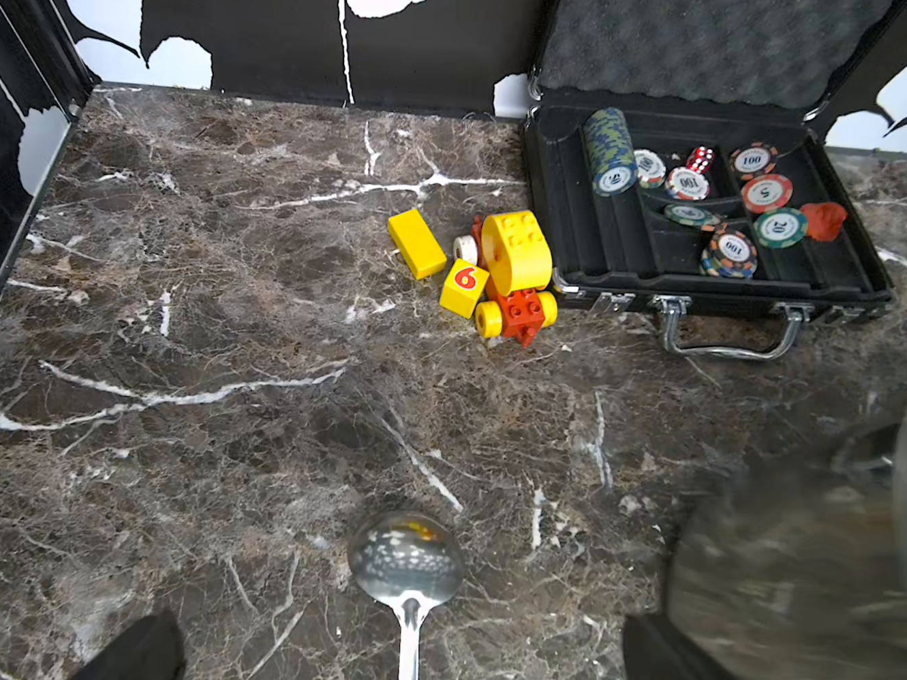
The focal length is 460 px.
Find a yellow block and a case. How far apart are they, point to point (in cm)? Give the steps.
Yellow block: at (422, 254), depth: about 39.5 cm
Case: at (717, 60), depth: about 42.9 cm
Difference across the image: about 33.1 cm
Depth difference = 42.9 - 39.5 = 3.4 cm
Straight-line distance = sqrt(difference across the image^2 + depth difference^2) = sqrt(33.1^2 + 3.4^2) = 33.3 cm
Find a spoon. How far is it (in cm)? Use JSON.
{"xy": [404, 554], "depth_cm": 27.4}
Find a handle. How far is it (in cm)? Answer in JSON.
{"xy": [672, 305], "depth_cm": 36.9}
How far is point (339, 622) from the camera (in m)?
0.289
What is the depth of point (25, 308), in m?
0.363
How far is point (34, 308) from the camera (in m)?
0.363
